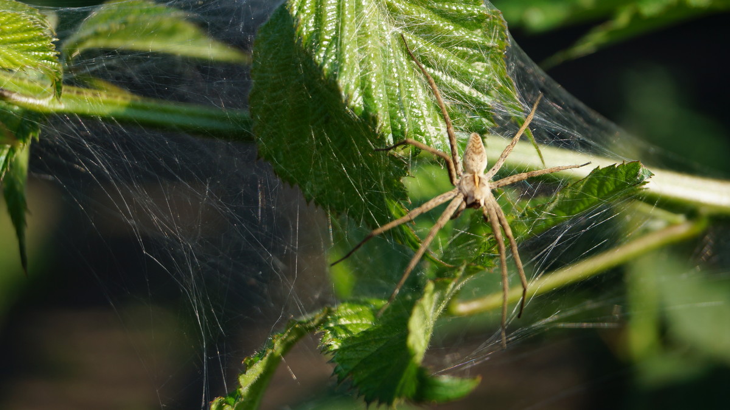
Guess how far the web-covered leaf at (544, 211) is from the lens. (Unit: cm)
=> 9.0 cm
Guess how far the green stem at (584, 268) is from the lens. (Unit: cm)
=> 11.5 cm
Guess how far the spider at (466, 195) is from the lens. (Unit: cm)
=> 11.0 cm
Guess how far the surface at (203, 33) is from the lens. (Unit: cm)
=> 12.1 cm
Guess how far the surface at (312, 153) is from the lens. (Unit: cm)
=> 8.9 cm
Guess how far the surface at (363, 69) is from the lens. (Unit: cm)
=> 8.5 cm
